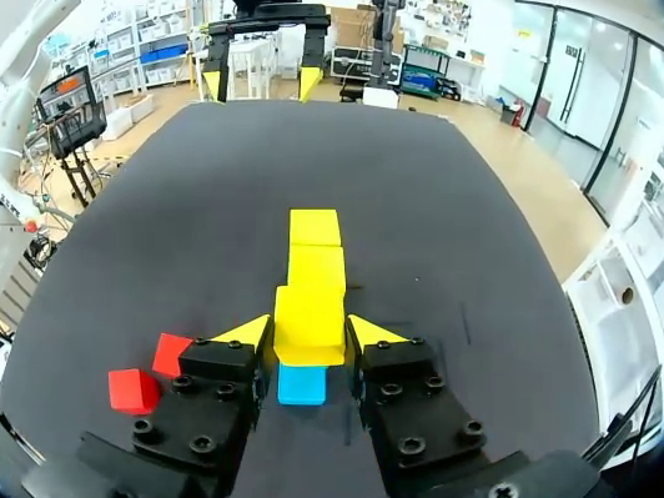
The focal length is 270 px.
| pixel x=357, y=195 depth value | 33.0cm |
| additional distance pixel x=307, y=145 beyond pixel x=215, y=46 | 20.2cm |
| pixel x=352, y=14-to-pixel x=423, y=40 depth gap | 53.0cm |
| farther of pixel x=419, y=38 and pixel x=145, y=337 | Pixel x=419, y=38 |
